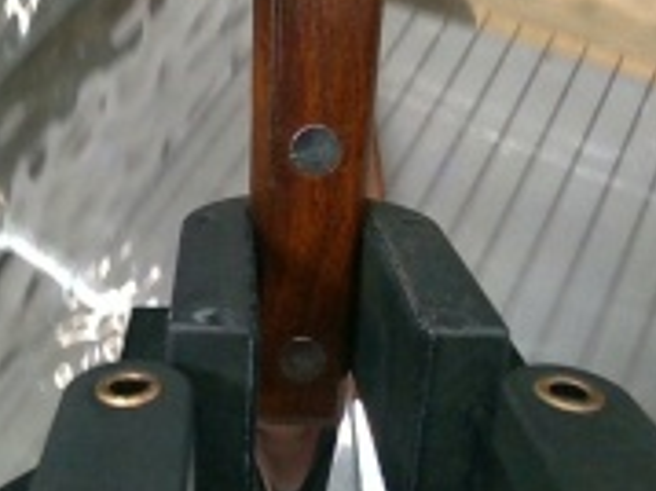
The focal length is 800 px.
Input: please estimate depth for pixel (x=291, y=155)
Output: Somewhere near 8.3 centimeters.
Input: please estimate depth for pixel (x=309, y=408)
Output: Somewhere near 9.5 centimeters.
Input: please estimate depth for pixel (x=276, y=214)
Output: Somewhere near 8.6 centimeters.
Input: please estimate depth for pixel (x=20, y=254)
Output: Somewhere near 20.7 centimeters.
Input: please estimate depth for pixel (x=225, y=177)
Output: Somewhere near 22.0 centimeters.
